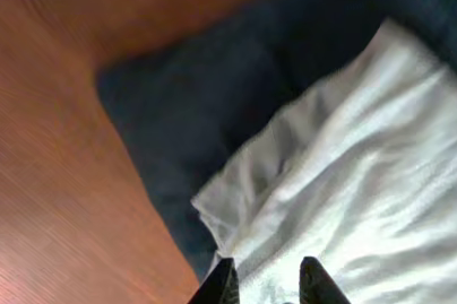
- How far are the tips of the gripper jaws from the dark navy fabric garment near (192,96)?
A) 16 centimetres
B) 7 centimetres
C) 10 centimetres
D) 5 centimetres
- A
